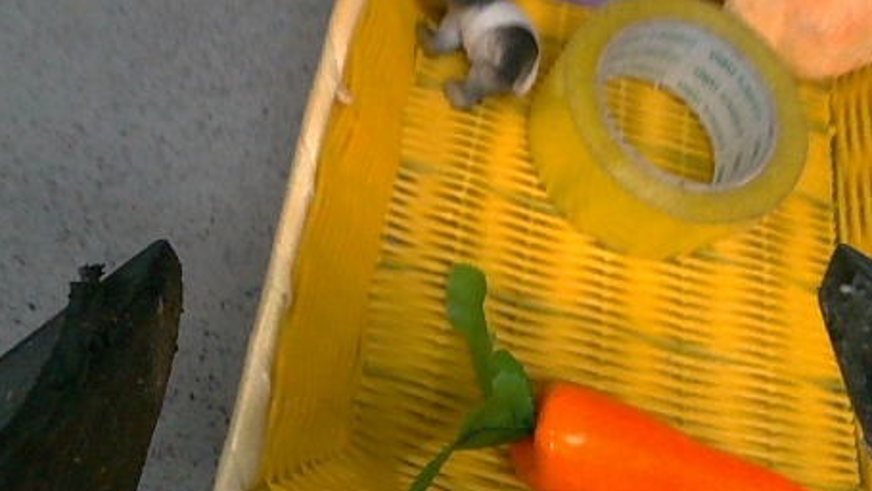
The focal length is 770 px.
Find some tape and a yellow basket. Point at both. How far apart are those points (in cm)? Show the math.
Tape: pixel (677, 43), depth ≈ 34.9 cm
Yellow basket: pixel (409, 187), depth ≈ 32.9 cm
Offset in the image plane ≈ 13.8 cm
Depth offset = 34.9 - 32.9 = 2.0 cm
Total distance = √(offset in the image plane² + depth offset²) = √(13.8² + 2.0²) = 13.9 cm
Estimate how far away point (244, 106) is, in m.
0.340
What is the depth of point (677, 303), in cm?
33.3
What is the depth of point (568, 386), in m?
0.272
